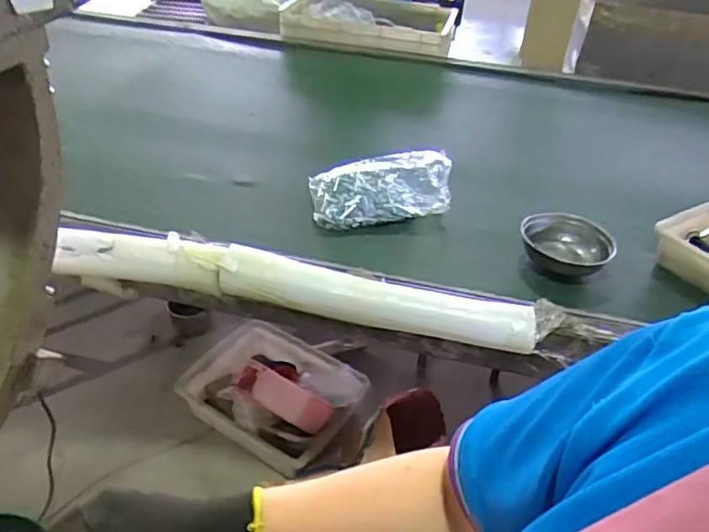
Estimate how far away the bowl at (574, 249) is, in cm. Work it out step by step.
Edges: (519, 229), (615, 255)
Physical size: about 17.0 cm
Size in pixels = sqrt((615 - 519)^2 + (255 - 229)^2) = 99 px
Focal length: about 590 px
Depth = focal length * physical size / size in pixels = 590 * 17.0 / 99 = 101.3 cm
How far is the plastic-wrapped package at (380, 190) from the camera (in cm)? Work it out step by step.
Edges: (311, 201), (448, 177)
Physical size: about 26.0 cm
Size in pixels = sqrt((448 - 311)^2 + (201 - 177)^2) = 139 px
Depth = focal length * physical size / size in pixels = 590 * 26.0 / 139 = 110.4 cm
